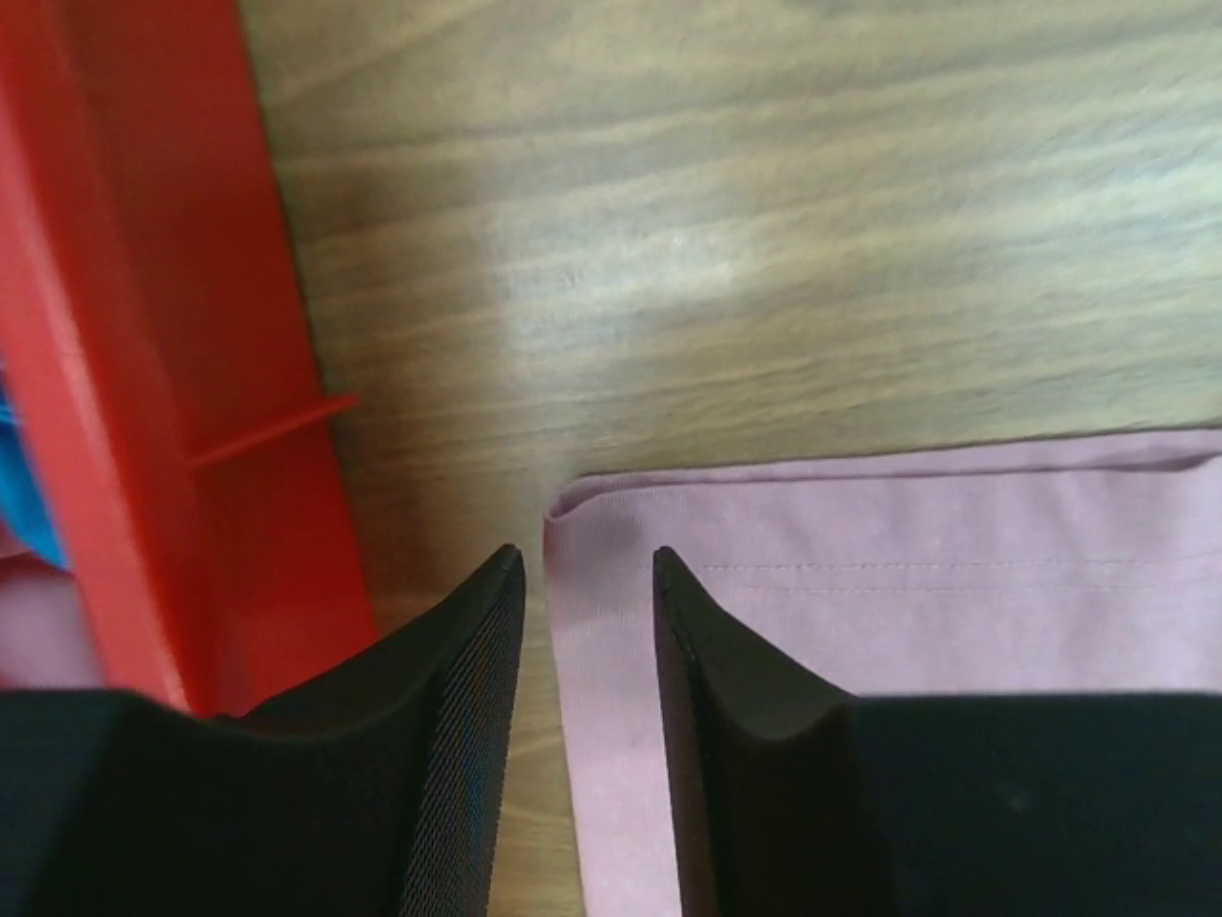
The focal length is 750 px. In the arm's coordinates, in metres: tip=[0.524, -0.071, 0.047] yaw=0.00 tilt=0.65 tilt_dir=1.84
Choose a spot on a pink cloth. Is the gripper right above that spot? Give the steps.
Pink cloth: at (1054, 564)
Going straight down, the gripper lands at: (608, 525)
Offset right in the image ≈ 0.094 m
Offset up in the image ≈ -0.003 m
Image right, in the arm's axes = (cos(yaw), sin(yaw)) = (cos(0.00), sin(0.00)) = (1.000, 0.000)
Image up, in the arm's axes = (-sin(yaw), cos(yaw)) = (0.000, 1.000)
Move = offset right · image right + offset up · image up = 0.094 · (1.000, 0.000) + (-0.003) · (0.000, 1.000) = (0.094, -0.003) m
New position = tip + move = (0.524, -0.071) + (0.094, -0.003) = (0.618, -0.074) m
Length of the move = √(0.094² + (-0.003)²) = 0.094 m
Lined up (within 0.02 m)? 0.094 ≥ 0.02, so no
